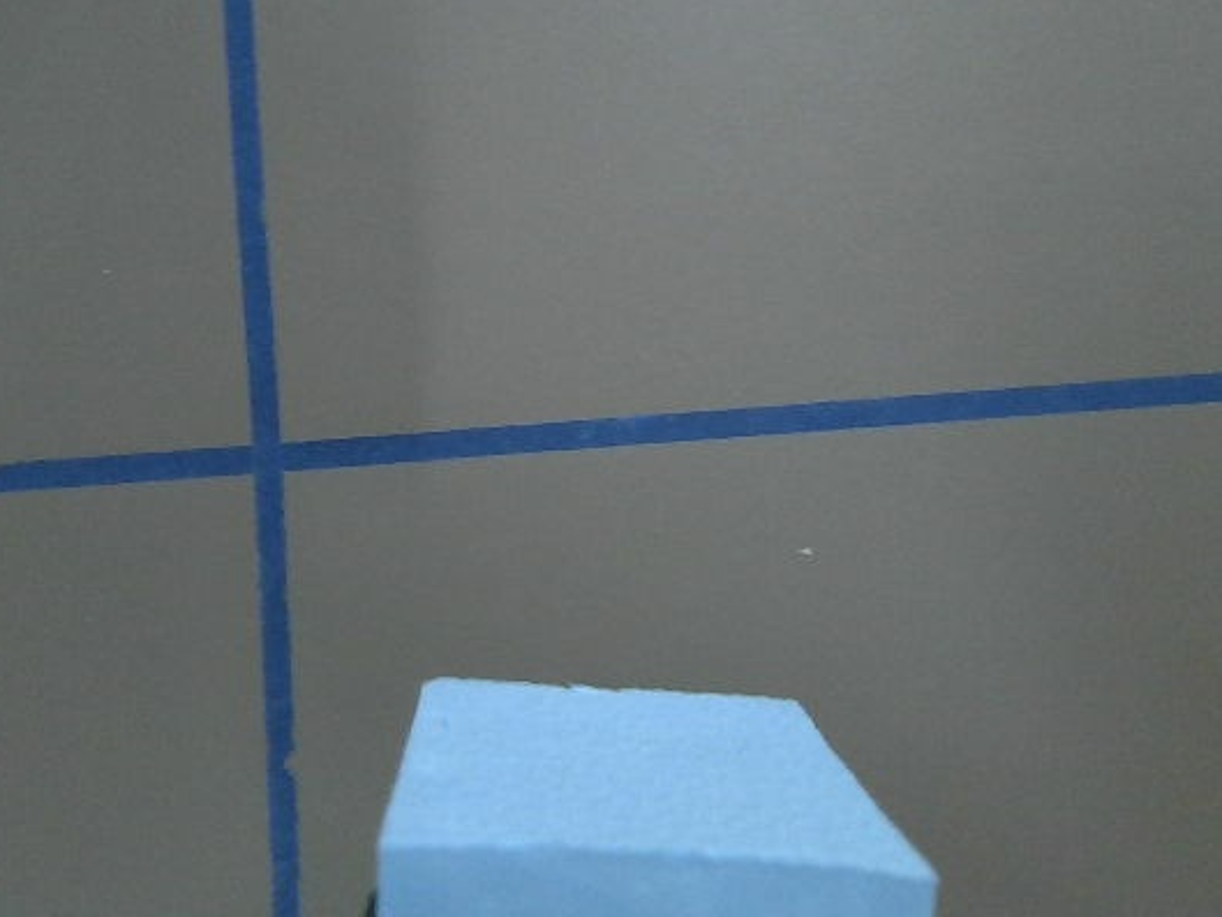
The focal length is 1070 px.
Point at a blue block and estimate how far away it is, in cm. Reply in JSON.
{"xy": [541, 800], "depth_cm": 11.3}
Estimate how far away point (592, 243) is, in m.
0.338
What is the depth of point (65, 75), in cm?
34.0
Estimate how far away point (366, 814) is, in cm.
33.3
